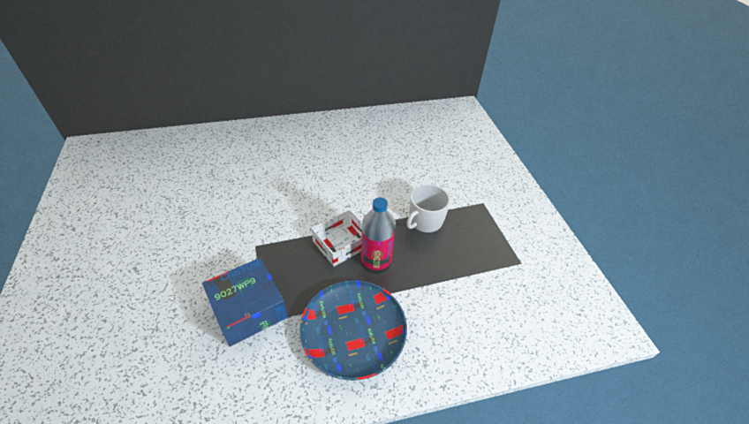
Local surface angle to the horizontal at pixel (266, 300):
0°
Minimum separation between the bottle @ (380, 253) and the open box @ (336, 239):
0.9 centimetres
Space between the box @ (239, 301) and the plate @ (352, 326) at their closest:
3.4 centimetres
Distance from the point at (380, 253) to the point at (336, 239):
15.5 centimetres
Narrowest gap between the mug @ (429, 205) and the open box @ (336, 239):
9.1 centimetres
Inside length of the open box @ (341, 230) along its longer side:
10.2 centimetres
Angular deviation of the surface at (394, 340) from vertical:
66°
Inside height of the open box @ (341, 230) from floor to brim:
4.6 centimetres
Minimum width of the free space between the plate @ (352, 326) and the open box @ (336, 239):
6.2 centimetres
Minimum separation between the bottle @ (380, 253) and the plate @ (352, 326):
4.3 centimetres
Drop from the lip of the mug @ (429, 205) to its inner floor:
7.7 centimetres
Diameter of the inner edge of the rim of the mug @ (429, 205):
8.7 centimetres
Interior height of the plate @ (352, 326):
2.5 centimetres
